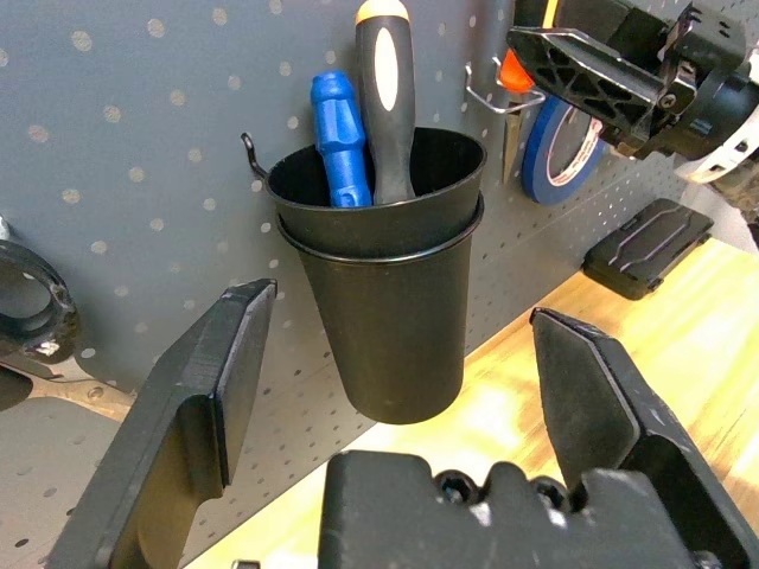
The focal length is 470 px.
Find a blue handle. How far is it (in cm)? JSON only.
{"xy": [342, 133], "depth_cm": 19.5}
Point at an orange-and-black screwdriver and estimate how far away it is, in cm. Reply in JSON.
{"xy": [387, 101], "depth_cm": 19.1}
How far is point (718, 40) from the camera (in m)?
0.214
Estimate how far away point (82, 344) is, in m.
0.206
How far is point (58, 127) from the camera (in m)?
0.165
